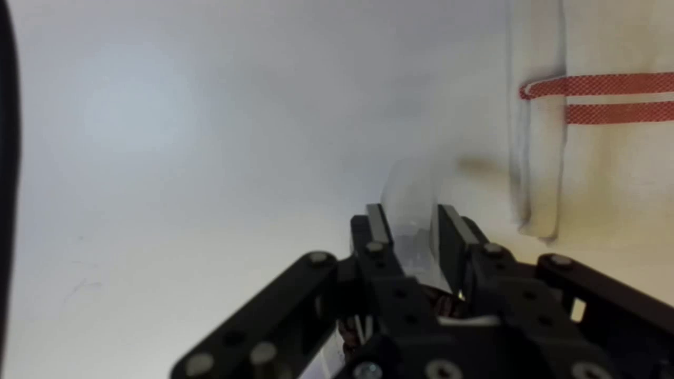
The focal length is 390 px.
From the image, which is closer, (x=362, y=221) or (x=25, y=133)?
(x=362, y=221)

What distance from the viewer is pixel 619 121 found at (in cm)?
21.1

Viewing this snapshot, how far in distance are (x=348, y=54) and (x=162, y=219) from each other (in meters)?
0.178

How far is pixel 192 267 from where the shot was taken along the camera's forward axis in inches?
11.44

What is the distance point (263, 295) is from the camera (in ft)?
0.342

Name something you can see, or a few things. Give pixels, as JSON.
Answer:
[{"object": "jar", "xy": [413, 247]}]

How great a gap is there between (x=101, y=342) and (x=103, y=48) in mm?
233

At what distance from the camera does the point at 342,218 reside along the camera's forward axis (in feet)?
0.876

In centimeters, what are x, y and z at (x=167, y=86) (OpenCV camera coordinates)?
(-11.3, -7.0, 25.9)

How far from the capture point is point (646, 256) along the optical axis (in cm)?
24.9

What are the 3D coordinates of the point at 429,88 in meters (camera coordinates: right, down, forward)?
(0.057, -0.063, 0.239)

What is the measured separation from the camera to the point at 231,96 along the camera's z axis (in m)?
0.255

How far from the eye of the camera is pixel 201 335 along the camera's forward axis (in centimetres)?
30.5

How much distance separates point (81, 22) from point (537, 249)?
0.337 metres

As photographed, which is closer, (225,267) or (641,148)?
(641,148)

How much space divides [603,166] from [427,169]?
97mm

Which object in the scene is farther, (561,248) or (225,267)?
(225,267)

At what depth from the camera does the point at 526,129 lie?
223 millimetres
